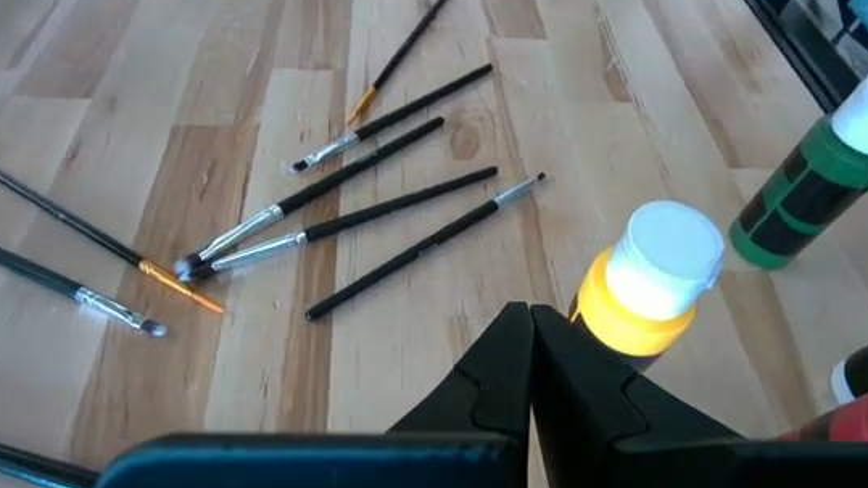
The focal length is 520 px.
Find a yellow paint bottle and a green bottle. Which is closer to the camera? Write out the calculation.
Yellow paint bottle: at (651, 274), depth ≈ 13.4 cm
Green bottle: at (841, 158), depth ≈ 20.8 cm
Comparison: 13.4 < 20.8
Answer: yellow paint bottle
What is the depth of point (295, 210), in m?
0.248
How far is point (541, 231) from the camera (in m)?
0.260
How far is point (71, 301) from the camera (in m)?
0.208
